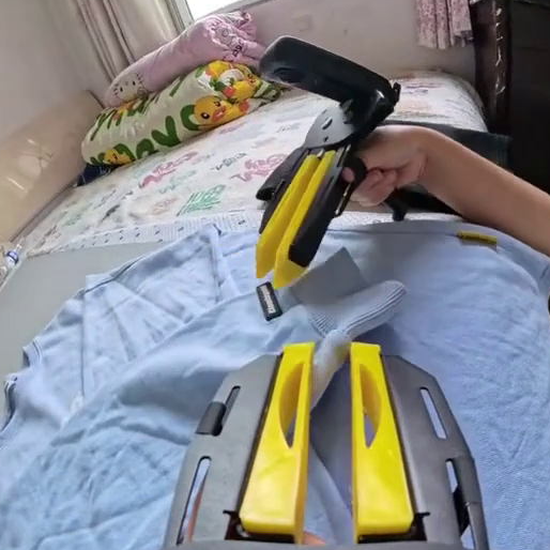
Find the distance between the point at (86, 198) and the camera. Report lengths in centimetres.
166.2 cm
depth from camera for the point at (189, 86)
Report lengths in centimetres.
147.7 cm
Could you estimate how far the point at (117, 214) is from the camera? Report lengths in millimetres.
1013 mm
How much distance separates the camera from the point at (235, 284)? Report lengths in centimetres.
41.0 cm
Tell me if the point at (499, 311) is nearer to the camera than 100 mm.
Nope
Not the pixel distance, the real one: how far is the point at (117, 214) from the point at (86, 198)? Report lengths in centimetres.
91.8 cm
